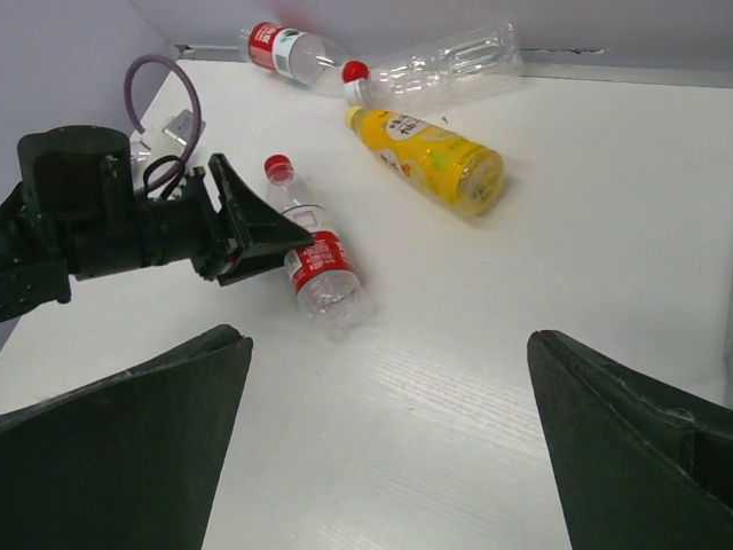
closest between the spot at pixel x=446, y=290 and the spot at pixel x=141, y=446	The spot at pixel x=141, y=446
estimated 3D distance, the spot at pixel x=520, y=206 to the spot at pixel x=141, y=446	18.3 in
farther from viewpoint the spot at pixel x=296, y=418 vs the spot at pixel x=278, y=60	The spot at pixel x=278, y=60
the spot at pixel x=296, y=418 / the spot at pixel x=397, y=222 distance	9.2 in
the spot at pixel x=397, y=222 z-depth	21.7 in
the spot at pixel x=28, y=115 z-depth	28.8 in
